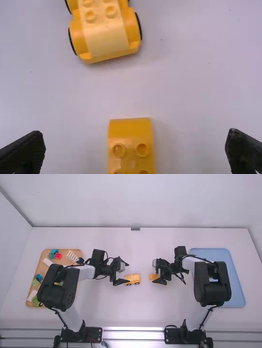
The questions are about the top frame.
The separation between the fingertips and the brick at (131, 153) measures 1.2 in.
